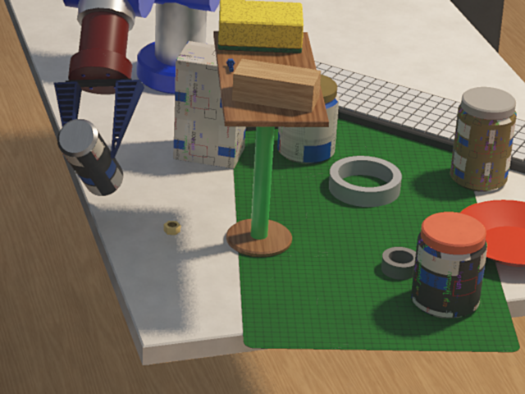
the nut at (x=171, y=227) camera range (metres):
2.22
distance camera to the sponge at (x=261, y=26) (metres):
2.13
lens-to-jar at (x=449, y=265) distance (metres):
2.04
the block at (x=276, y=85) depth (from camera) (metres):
2.01
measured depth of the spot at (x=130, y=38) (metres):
2.73
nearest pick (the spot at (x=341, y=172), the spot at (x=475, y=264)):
spot at (x=475, y=264)
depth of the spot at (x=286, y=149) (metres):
2.39
